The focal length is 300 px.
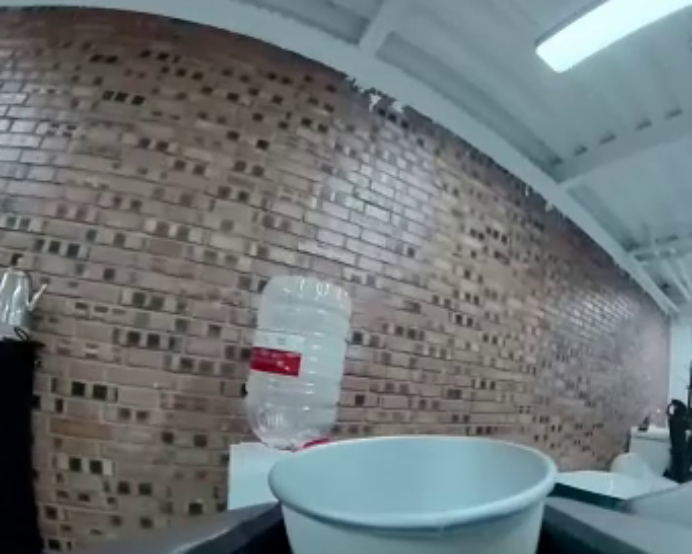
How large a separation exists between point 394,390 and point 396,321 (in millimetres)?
285

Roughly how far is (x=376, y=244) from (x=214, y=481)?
106.4 cm

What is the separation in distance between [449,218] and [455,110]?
73.0cm

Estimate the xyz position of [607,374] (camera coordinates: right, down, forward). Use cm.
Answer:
(210.7, 69.2, 181.9)

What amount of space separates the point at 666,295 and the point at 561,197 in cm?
272.7

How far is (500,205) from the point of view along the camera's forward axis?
165.1 centimetres

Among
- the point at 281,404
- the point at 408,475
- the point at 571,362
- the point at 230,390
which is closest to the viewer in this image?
the point at 408,475

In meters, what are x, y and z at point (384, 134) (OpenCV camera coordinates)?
(0.158, -0.672, 1.450)

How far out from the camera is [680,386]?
236.8 centimetres

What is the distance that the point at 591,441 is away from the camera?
62.62 inches

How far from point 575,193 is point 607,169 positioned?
45.0 cm

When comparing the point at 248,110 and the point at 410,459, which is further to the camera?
the point at 248,110

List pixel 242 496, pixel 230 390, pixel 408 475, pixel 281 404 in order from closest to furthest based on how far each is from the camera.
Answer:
1. pixel 408 475
2. pixel 242 496
3. pixel 281 404
4. pixel 230 390

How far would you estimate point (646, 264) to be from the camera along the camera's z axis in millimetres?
2328

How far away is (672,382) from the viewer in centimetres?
249.2

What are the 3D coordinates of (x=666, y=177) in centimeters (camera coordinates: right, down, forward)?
(239.6, -99.6, 165.5)

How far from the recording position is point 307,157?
127.9 centimetres

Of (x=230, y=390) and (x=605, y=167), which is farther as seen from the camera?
(x=605, y=167)

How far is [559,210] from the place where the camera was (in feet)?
6.320

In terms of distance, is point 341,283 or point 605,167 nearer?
point 341,283

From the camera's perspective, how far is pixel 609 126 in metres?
1.587

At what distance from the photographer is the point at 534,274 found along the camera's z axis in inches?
65.02

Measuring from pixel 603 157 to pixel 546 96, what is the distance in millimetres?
605
